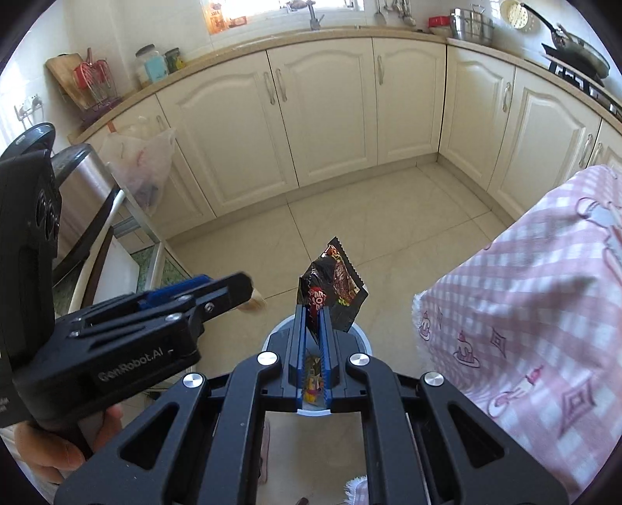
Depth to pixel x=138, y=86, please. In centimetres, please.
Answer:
75.4 centimetres
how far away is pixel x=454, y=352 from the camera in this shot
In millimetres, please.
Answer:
256 millimetres
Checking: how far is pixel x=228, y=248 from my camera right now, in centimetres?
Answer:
108.5 centimetres
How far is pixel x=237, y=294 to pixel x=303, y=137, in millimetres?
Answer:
960 millimetres
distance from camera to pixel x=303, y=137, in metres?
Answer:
0.941 metres
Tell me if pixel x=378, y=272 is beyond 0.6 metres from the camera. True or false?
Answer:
true
